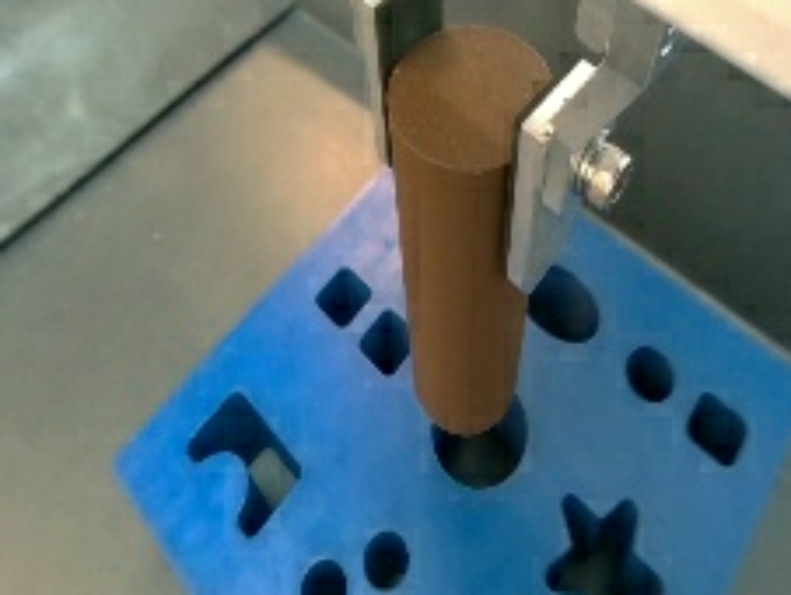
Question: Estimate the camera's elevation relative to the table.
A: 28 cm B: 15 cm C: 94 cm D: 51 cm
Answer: A

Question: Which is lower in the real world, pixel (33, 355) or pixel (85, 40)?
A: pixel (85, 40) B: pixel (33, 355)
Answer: B

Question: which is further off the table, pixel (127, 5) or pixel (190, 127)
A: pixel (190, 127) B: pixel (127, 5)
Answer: B

